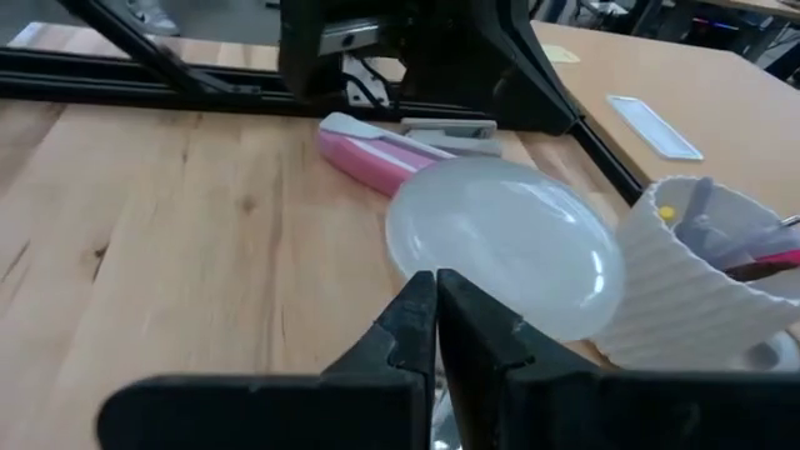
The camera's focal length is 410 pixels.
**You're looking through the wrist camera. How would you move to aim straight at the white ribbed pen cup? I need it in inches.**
7.0 in right, 3.5 in down

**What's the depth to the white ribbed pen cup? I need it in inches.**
10.1 in

